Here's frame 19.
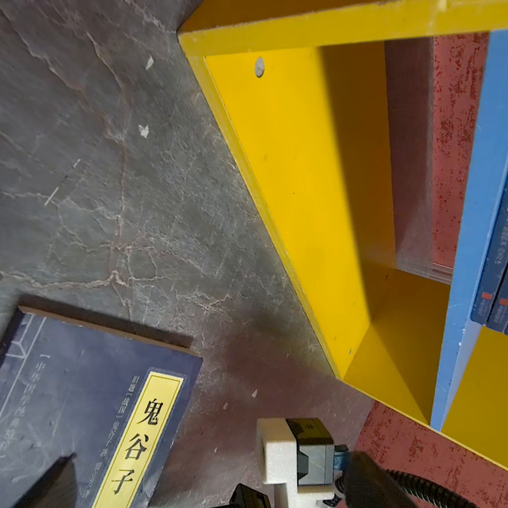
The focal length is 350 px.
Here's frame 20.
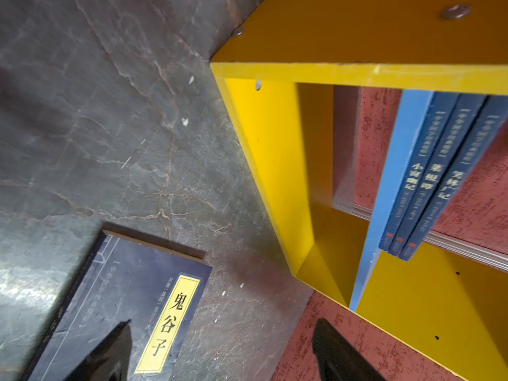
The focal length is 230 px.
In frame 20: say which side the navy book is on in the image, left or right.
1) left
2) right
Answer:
2)
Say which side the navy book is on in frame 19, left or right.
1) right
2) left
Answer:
2)
